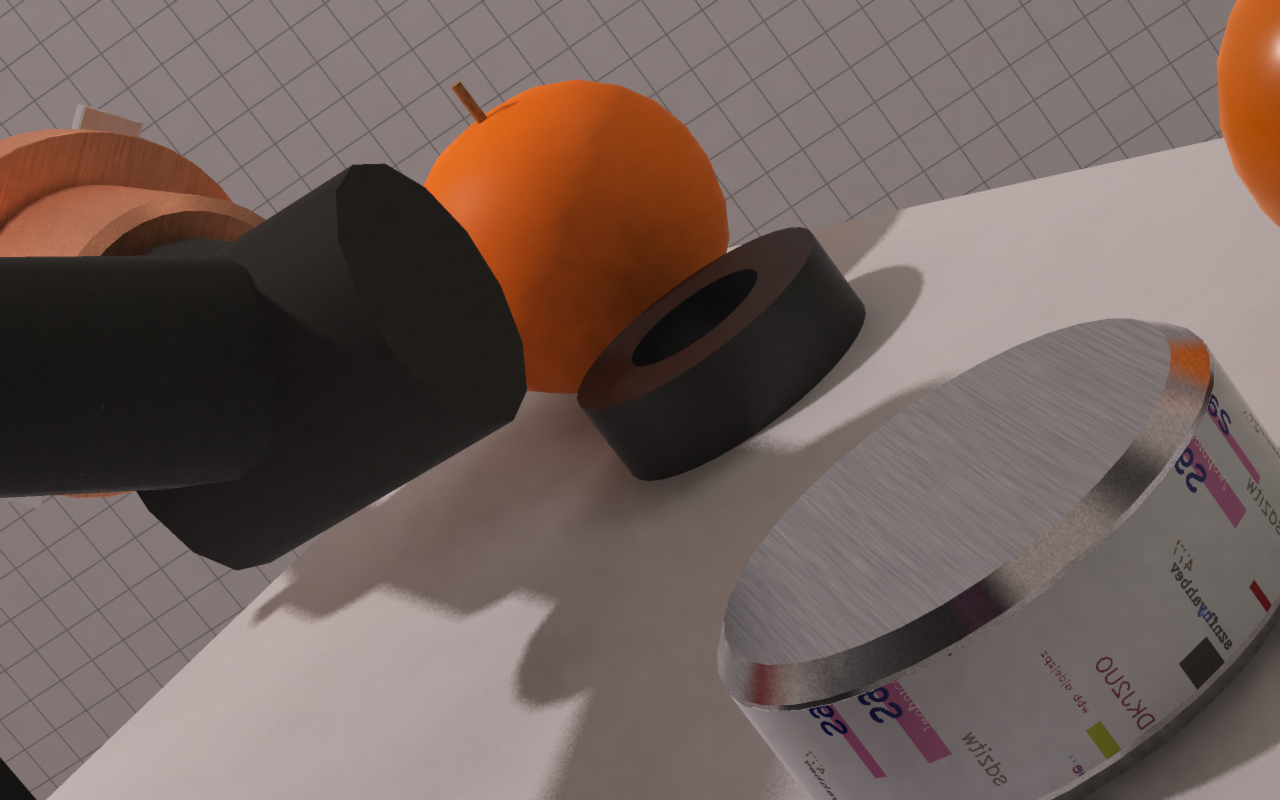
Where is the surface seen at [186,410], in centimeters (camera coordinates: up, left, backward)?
(-0.2, 8.0, -59.5)

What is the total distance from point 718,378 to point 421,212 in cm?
7.4

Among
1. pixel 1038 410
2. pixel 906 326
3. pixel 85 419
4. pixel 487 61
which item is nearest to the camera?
pixel 1038 410

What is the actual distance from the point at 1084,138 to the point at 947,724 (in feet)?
8.151

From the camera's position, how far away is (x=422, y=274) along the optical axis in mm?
621

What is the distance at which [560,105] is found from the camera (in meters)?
0.736

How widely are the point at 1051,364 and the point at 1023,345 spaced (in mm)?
15

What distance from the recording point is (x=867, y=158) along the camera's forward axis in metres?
2.917

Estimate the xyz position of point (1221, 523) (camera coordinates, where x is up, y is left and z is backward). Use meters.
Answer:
(-0.017, -0.079, -0.456)

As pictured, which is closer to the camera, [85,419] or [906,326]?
[85,419]

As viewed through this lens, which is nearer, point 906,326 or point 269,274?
point 269,274

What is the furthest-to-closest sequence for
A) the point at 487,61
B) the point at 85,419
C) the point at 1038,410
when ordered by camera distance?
the point at 487,61
the point at 85,419
the point at 1038,410

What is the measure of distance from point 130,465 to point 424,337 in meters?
0.058

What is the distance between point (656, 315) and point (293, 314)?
0.130 meters

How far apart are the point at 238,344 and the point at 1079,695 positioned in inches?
8.12

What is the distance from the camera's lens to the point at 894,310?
26.87 inches

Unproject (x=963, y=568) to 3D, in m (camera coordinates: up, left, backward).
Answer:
(-0.023, -0.044, -0.454)

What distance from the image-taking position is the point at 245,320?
603mm

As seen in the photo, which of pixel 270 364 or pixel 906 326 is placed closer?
pixel 270 364

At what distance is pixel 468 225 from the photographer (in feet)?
2.389

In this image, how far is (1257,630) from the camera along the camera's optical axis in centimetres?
45.7

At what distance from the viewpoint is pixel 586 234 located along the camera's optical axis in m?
0.721

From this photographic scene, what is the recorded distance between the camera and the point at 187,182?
767 millimetres
